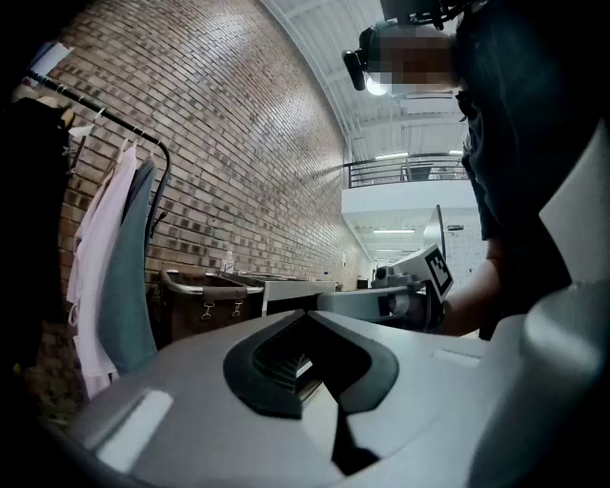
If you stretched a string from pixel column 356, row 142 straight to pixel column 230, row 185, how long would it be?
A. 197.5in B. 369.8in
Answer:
A. 197.5in
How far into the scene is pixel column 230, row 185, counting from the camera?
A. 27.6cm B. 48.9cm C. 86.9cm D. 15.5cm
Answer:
C. 86.9cm
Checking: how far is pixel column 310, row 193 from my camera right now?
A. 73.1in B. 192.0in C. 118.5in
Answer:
A. 73.1in
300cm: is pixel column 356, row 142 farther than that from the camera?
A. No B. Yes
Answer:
B. Yes
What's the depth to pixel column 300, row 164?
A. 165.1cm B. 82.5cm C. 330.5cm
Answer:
A. 165.1cm
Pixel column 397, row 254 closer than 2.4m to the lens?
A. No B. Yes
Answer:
A. No
